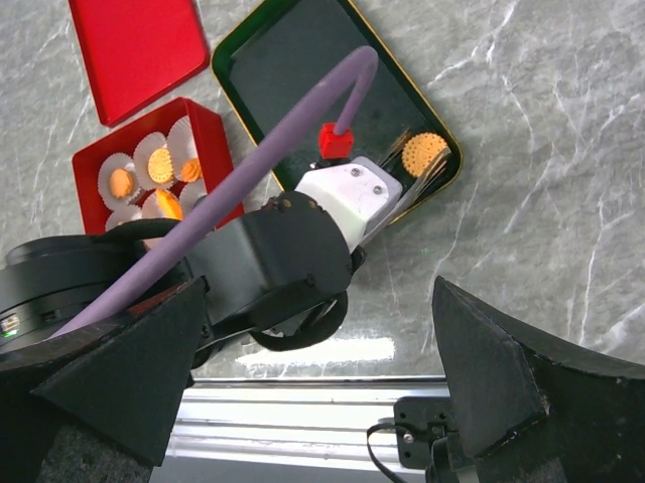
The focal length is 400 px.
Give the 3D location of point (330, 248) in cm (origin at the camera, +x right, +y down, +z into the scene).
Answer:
(0.0, 0.5, 19.7)

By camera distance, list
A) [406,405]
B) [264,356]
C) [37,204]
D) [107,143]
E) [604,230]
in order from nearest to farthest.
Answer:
[604,230]
[406,405]
[264,356]
[107,143]
[37,204]

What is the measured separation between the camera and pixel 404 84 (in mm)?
420

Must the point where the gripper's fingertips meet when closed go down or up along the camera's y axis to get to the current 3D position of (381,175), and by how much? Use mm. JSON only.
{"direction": "up", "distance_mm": 62}

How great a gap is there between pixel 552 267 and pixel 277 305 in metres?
0.31

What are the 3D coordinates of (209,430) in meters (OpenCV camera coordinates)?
(-0.154, 0.245, 0.502)

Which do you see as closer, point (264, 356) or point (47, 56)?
point (264, 356)

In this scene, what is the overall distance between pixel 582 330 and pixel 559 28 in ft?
0.95

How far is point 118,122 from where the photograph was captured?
1.887 feet

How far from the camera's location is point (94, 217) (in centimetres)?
52.7

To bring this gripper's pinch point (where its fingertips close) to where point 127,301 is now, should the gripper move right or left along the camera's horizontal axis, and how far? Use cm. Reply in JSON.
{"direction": "left", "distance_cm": 6.6}

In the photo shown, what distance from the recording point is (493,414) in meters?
0.09

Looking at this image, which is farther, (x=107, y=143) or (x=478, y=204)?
(x=107, y=143)

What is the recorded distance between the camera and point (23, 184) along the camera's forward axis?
0.65 m

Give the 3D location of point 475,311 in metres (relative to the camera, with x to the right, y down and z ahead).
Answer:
(0.039, 0.020, 0.106)

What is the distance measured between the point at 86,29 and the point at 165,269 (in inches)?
25.99

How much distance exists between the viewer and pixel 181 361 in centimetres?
12.7

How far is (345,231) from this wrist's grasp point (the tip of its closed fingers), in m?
0.10

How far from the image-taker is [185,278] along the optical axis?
182mm

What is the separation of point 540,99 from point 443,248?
173mm

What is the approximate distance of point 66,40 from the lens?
624 mm

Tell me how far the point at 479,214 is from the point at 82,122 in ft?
1.95

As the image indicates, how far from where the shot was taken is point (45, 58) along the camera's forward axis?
63.9cm

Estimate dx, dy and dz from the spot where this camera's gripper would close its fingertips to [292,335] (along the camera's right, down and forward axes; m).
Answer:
(-0.015, 0.036, 0.072)

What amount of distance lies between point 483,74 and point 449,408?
341 millimetres

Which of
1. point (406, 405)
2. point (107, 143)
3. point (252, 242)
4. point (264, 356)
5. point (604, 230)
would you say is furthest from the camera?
point (107, 143)

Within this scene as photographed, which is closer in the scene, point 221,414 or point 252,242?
point 252,242
